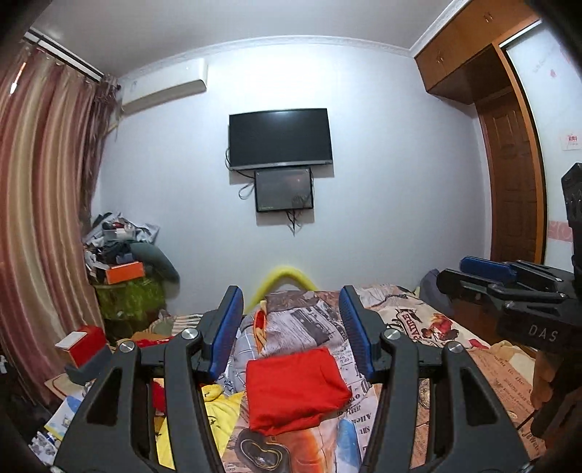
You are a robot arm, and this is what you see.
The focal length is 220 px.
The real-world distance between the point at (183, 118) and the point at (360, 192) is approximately 4.9 feet.
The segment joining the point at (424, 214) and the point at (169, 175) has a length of 6.7 feet.
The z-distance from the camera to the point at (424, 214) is 5.3 feet.
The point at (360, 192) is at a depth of 5.1 feet.
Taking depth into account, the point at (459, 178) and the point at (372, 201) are 3.3 feet apart.
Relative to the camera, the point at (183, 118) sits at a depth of 4.7 feet.
